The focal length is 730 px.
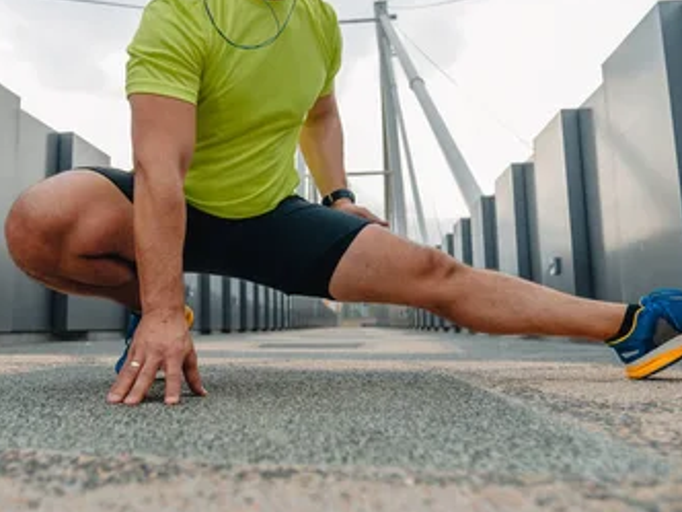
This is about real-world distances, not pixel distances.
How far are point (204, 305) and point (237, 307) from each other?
2092 millimetres

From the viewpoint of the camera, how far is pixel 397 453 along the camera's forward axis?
0.50 m

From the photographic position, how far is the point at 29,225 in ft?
3.43

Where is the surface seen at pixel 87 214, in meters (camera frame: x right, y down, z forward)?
(-0.38, -0.06, 1.05)

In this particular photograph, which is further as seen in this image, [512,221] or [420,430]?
[512,221]

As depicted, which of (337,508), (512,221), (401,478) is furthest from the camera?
(512,221)

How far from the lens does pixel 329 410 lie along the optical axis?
735mm

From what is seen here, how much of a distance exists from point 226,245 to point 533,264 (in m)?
3.66

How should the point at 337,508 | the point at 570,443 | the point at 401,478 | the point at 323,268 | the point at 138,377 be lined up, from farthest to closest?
the point at 323,268, the point at 138,377, the point at 570,443, the point at 401,478, the point at 337,508

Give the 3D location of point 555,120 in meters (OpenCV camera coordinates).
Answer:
(1.04, -0.67, 3.68)

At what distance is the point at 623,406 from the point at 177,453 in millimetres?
499

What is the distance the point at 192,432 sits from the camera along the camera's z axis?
58 centimetres

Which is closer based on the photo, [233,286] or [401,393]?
[401,393]

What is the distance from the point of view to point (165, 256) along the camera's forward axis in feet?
2.85

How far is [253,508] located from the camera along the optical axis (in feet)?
1.18

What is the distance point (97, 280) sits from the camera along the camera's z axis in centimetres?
113

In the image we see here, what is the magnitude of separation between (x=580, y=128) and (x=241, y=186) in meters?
2.75

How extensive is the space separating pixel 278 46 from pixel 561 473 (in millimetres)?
839

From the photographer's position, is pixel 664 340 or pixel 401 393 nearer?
pixel 401 393

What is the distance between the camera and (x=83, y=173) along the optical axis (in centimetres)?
108

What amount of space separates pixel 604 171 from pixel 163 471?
287cm

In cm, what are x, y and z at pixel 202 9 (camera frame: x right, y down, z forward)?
(-20, -36, 103)

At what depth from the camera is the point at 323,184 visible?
1.39m
